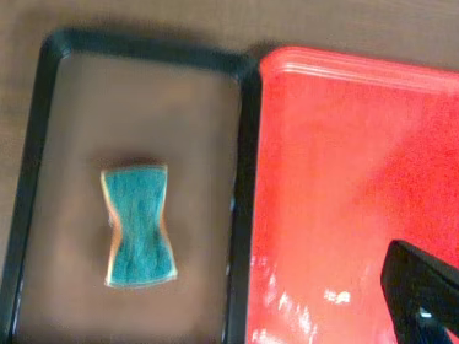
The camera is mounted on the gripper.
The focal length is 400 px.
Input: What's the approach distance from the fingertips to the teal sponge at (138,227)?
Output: 18.1 centimetres
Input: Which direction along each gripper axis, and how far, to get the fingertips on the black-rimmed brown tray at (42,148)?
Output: left 12.7 centimetres, then down 9.7 centimetres, then forward 22.7 centimetres
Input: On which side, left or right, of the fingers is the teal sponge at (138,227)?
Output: left
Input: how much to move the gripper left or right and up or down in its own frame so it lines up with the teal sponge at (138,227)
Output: left 4.2 centimetres, then down 14.4 centimetres
